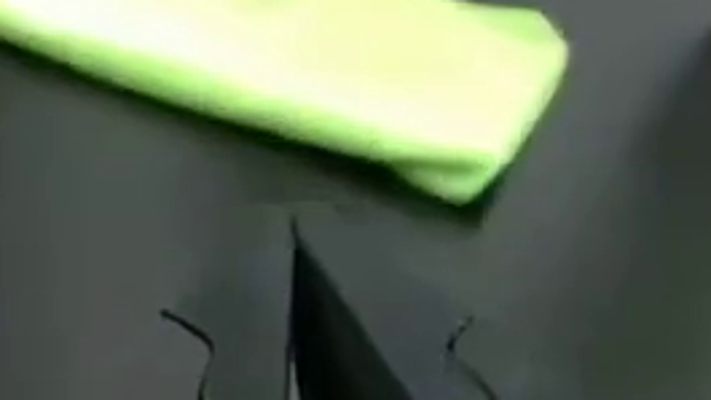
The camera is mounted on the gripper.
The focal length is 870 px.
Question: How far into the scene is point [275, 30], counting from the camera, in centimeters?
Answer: Approximately 43.3 cm.

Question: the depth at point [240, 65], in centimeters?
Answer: Somewhere near 39.3 cm.

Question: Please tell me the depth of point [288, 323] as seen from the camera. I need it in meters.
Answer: I'd say 0.076 m.

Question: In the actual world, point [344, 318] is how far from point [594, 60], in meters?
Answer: Just about 0.449 m.

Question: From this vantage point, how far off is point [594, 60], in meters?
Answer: Estimated at 0.501 m.

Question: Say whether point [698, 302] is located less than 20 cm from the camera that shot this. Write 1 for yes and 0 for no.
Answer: 0

